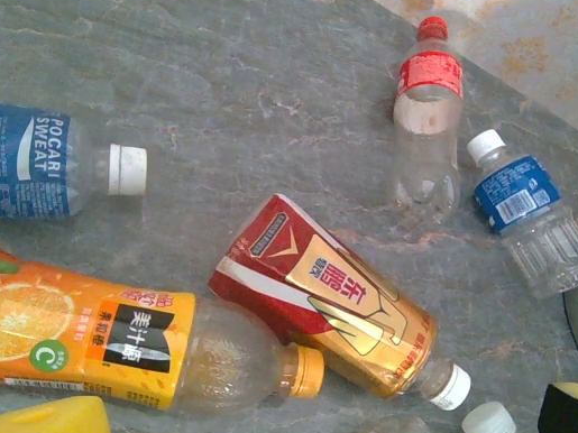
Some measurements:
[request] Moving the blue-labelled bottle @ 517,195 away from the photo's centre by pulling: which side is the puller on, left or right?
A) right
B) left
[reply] A
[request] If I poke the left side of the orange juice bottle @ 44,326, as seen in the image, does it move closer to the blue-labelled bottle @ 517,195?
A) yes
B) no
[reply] A
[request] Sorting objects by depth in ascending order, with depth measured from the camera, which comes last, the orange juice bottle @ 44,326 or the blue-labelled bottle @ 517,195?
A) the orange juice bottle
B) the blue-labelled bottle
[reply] B
